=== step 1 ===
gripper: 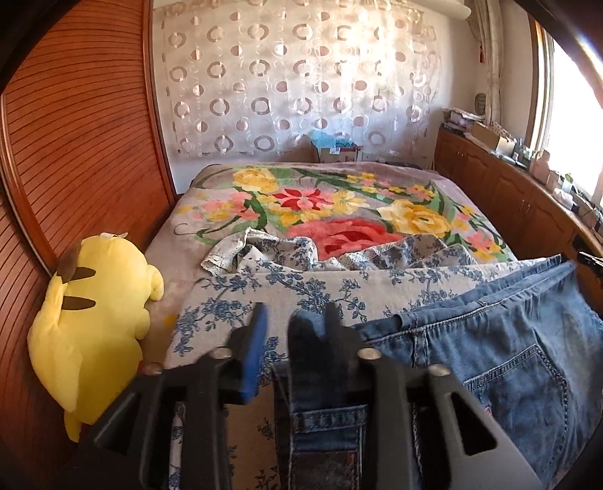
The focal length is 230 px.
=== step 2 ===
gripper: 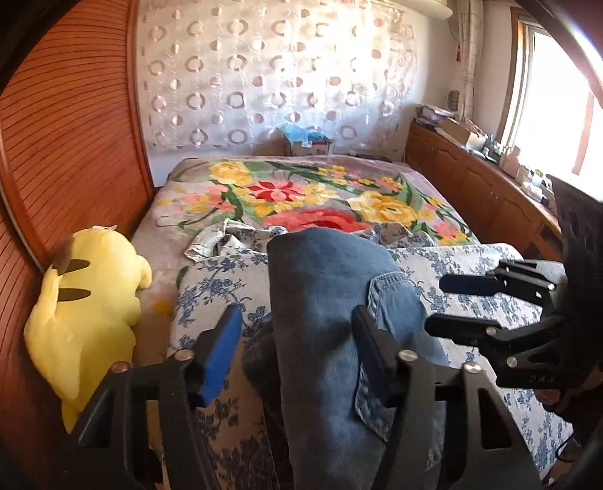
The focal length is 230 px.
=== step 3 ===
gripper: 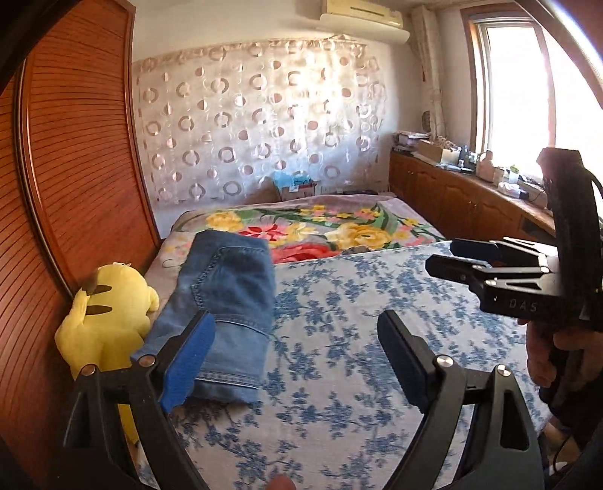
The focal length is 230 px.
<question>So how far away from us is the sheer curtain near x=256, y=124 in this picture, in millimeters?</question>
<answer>1678 millimetres</answer>
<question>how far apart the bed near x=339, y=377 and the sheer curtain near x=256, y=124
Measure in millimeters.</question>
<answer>1904 millimetres</answer>
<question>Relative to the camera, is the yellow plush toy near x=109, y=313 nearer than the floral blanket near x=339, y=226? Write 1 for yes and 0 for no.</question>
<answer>1</answer>
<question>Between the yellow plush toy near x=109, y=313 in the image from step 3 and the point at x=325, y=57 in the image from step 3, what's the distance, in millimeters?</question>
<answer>2177 millimetres</answer>
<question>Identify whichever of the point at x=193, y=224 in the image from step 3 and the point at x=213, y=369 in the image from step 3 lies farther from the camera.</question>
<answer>the point at x=193, y=224 in the image from step 3</answer>
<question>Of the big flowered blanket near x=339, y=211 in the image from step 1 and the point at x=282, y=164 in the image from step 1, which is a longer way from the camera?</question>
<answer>the point at x=282, y=164 in the image from step 1</answer>
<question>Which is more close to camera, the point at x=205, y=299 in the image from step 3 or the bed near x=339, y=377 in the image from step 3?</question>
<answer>the bed near x=339, y=377 in the image from step 3</answer>
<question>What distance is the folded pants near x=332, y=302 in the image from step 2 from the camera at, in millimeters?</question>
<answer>118 millimetres</answer>
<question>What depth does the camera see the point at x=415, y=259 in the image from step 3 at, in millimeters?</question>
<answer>432 millimetres</answer>
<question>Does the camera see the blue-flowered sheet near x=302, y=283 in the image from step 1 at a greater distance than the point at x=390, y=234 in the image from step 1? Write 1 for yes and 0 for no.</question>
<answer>0</answer>
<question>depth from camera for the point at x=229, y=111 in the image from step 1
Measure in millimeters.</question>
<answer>1437 millimetres</answer>
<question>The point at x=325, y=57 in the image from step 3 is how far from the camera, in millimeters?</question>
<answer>1421 millimetres</answer>
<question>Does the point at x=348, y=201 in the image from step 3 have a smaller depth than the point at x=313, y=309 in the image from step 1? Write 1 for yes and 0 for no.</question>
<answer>0</answer>
